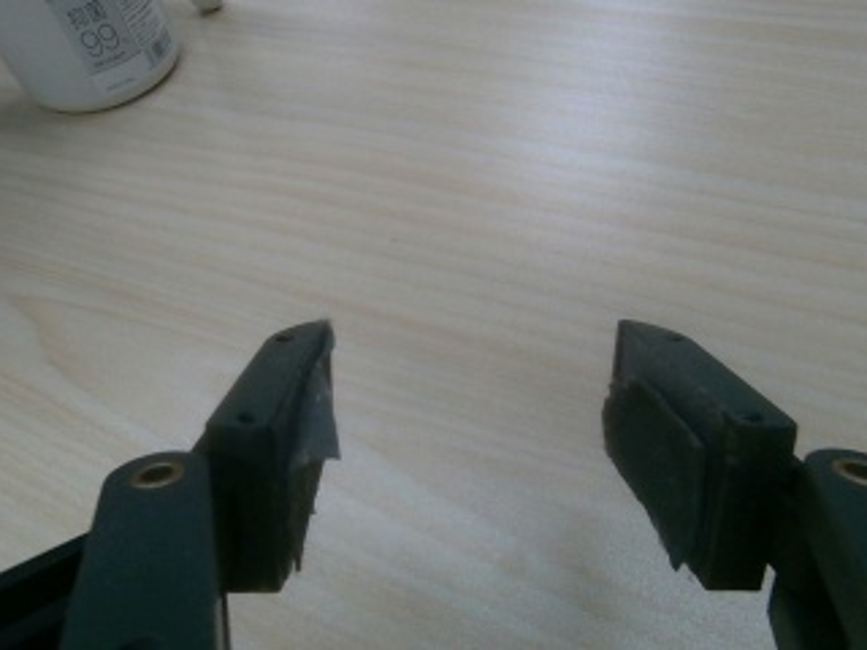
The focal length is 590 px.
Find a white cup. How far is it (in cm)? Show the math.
Pixel: (88, 50)
Opposite edges: (1, 55), (177, 55)
Apparent span = 177 - 1 = 176 px
Real span ≈ 6.8 cm
Distance from the camera = focal length × real span / apparent span = 590 × 6.8 / 176 = 22.8 cm
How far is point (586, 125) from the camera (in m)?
0.215
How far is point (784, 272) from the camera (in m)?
0.169
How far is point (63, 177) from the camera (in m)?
0.228
